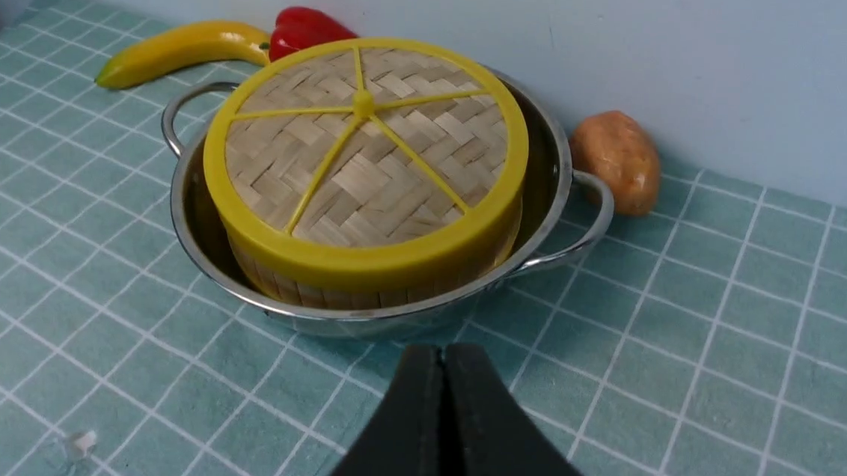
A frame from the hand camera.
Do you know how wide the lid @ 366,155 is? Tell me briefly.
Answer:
The estimated width of the lid @ 366,155 is 21.5cm.
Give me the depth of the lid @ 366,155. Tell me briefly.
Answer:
Relative to the camera, the lid @ 366,155 sits at a depth of 43.2cm.
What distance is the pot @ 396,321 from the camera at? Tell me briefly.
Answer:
The pot @ 396,321 sits 39.3cm from the camera.
